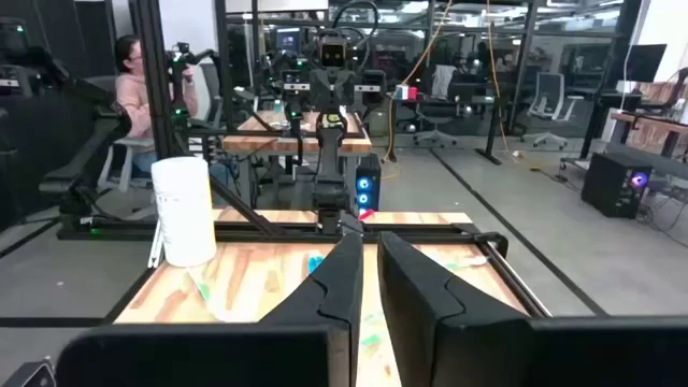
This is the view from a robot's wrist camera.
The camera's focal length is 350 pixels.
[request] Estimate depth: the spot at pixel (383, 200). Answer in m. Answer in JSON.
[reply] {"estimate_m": 3.0}
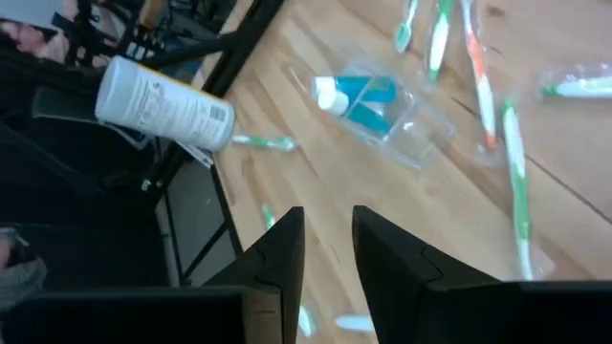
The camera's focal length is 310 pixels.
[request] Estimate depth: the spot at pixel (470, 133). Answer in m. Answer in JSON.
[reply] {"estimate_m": 0.3}
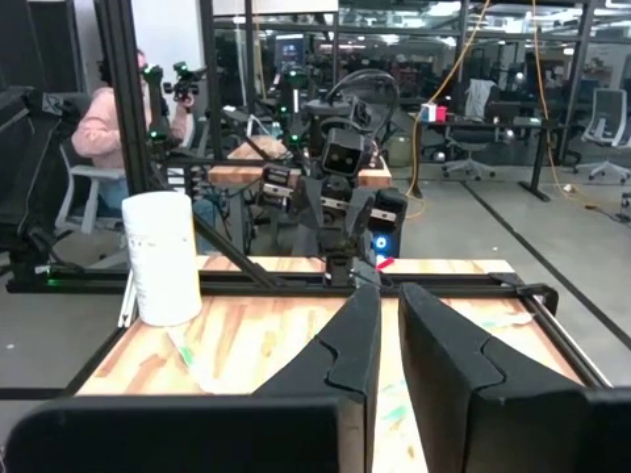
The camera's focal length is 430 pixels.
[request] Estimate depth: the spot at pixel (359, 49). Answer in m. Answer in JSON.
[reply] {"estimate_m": 4.2}
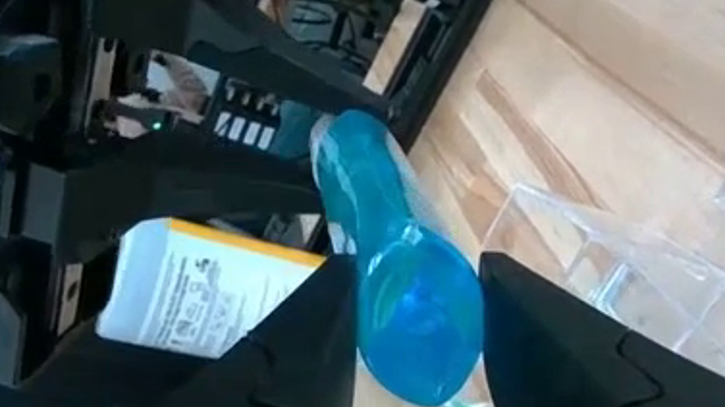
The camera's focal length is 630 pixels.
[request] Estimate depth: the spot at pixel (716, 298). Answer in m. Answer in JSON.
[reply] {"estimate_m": 0.3}
